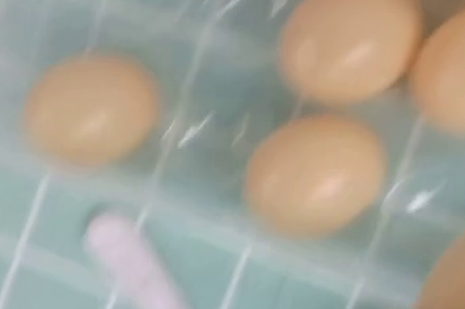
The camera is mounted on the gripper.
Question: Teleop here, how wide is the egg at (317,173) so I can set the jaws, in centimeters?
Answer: 5.1 cm.

